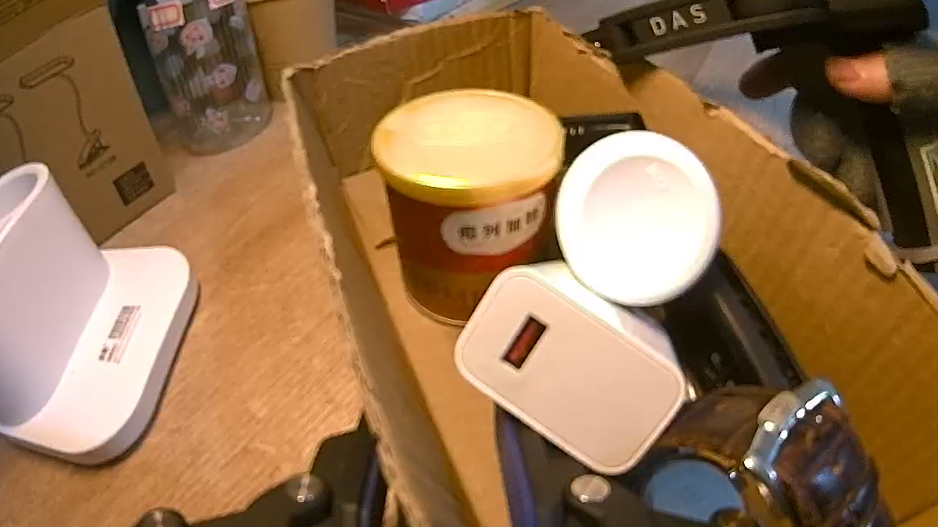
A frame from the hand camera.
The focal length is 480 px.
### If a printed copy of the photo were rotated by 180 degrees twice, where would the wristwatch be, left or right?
Right.

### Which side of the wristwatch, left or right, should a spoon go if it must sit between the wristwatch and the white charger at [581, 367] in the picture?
Left.

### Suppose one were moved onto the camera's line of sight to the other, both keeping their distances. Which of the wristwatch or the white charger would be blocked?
The white charger.

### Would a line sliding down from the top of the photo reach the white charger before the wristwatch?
Yes.

